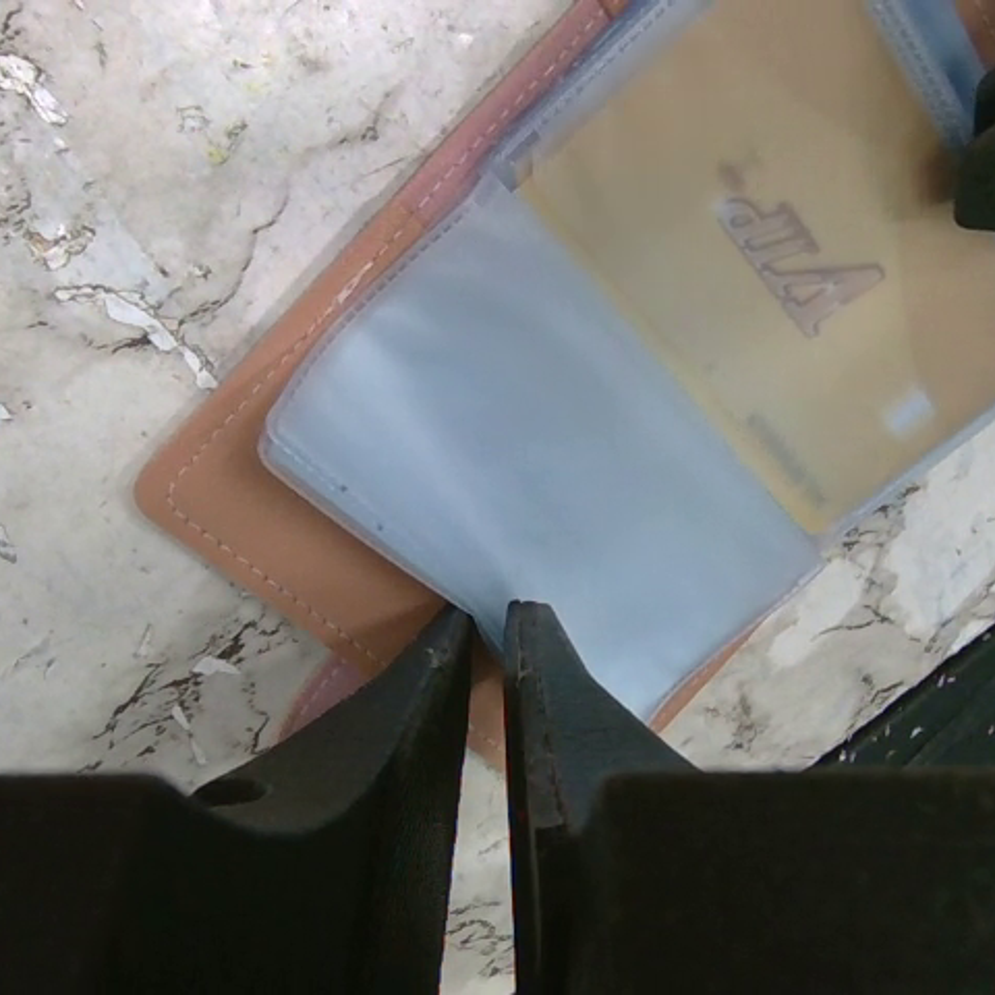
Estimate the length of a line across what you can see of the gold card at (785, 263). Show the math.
Physical span: about 6.1 cm
Opposite edges: (666, 364), (938, 135)
Span in the image = sqrt((938 - 666)^2 + (364 - 135)^2) = 356 px
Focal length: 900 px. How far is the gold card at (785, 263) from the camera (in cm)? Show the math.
Distance = focal length * physical span / span in the image = 900 * 6.1 / 356 = 15.4 cm
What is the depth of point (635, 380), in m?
0.147
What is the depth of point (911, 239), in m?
0.156
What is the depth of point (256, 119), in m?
0.124
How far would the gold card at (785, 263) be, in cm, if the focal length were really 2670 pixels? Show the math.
Distance = focal length * physical span / span in the image = 2670 * 6.1 / 356 = 45.7 cm
